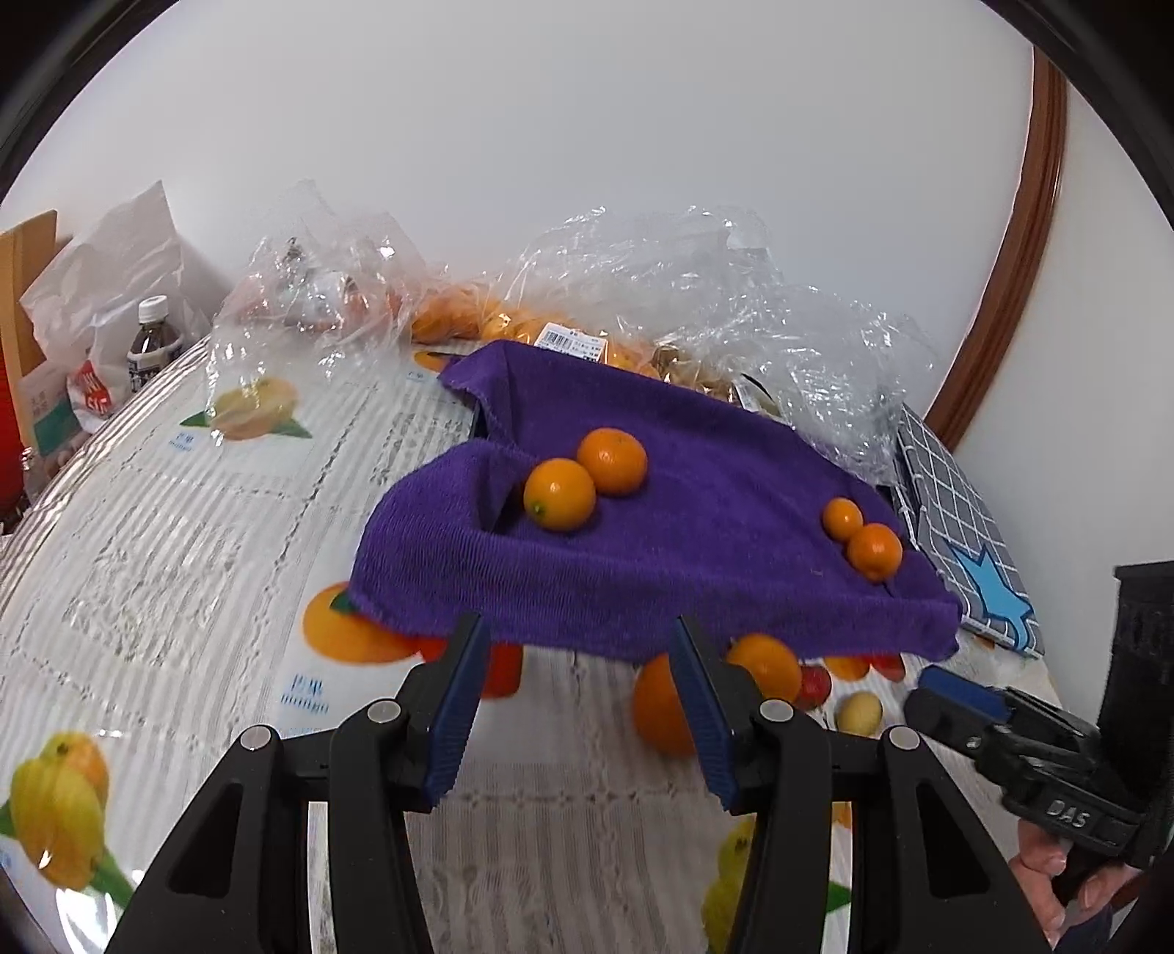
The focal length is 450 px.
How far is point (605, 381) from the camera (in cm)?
32.8
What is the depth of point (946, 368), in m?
0.551
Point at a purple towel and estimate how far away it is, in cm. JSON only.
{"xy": [723, 541], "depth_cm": 25.9}
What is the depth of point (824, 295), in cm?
34.0
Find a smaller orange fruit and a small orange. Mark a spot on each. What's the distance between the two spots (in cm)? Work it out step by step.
Smaller orange fruit: pixel (874, 551), depth ≈ 26.1 cm
Small orange: pixel (613, 455), depth ≈ 24.3 cm
Gap in the image plane ≈ 19.2 cm
Depth gap = 26.1 − 24.3 = 1.8 cm
Straight-line distance = √(gap in the image plane² + depth gap²) = √(19.2² + 1.8²) = 19.3 cm
